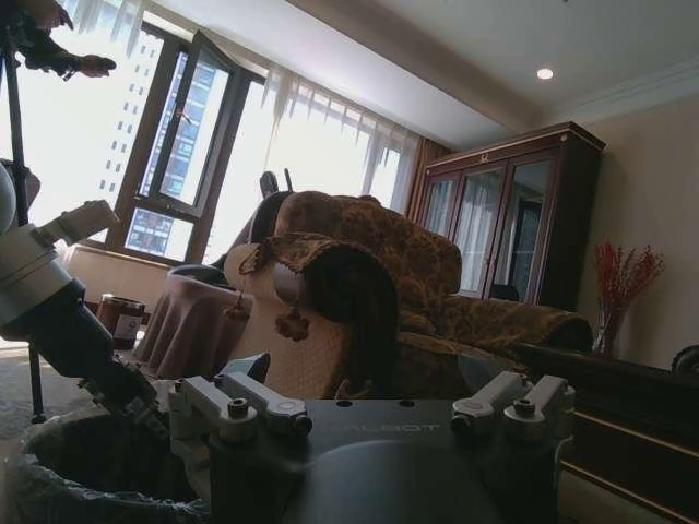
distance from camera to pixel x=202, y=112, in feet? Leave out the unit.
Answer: 11.7
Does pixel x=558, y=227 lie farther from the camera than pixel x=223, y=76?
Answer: No.
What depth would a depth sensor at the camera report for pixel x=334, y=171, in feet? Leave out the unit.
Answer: 13.0
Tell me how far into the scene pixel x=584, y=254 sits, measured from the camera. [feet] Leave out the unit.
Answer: 10.0
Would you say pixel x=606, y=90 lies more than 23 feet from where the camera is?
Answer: No.
